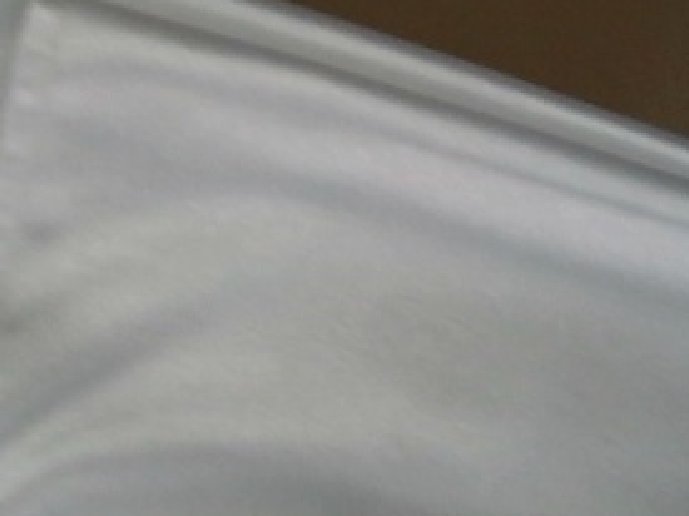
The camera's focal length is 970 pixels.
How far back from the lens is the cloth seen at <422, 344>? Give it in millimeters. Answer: 293mm
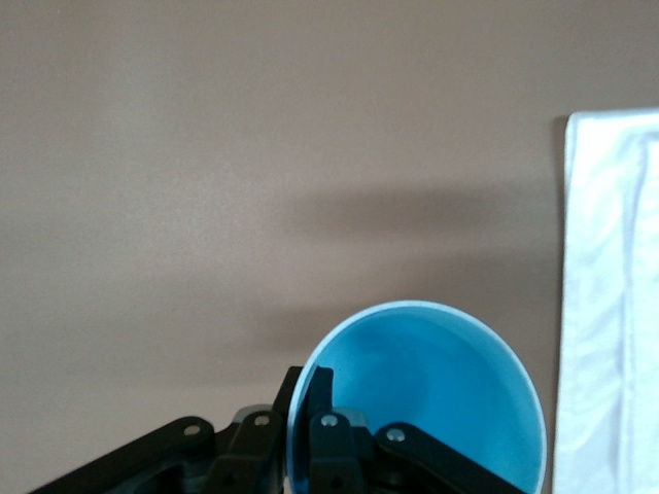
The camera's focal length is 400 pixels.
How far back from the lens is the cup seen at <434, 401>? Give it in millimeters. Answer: 181mm
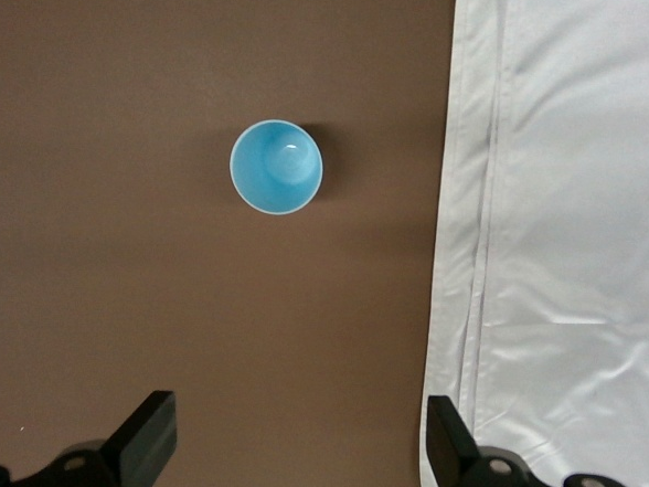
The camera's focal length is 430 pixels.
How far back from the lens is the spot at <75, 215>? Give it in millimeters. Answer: 467mm
